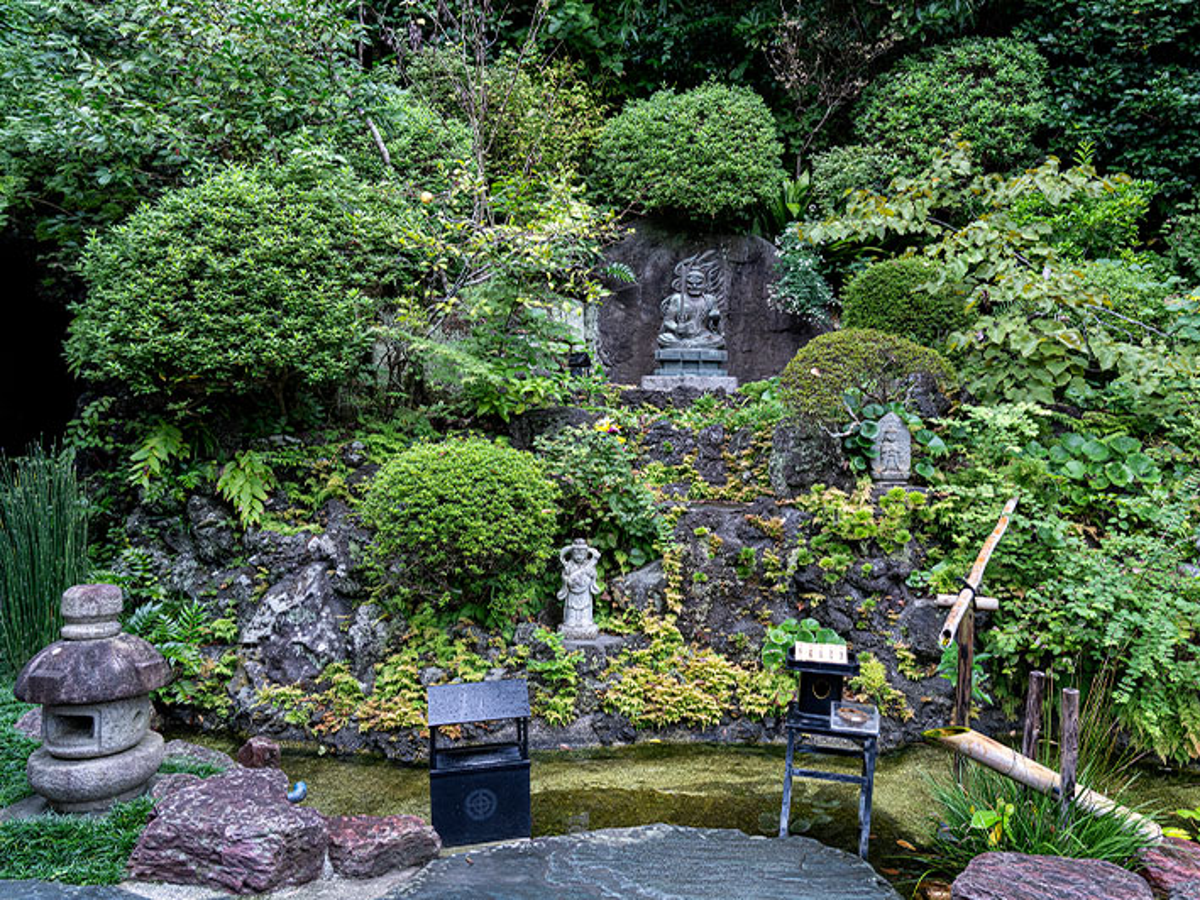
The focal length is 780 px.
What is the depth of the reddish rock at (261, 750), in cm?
443.4
